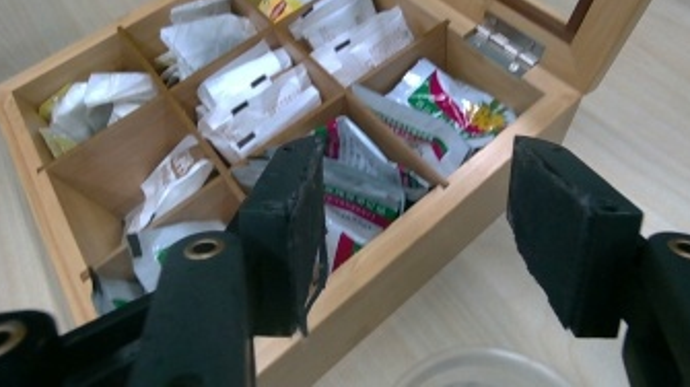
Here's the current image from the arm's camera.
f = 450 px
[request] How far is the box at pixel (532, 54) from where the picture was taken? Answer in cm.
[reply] About 22.3 cm.
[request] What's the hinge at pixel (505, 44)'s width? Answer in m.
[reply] About 0.018 m.
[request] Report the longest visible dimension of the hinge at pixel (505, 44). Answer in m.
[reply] About 0.036 m.
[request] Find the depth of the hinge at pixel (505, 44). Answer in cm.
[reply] About 23.0 cm.
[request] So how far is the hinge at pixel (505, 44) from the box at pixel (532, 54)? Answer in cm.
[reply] About 1.5 cm.
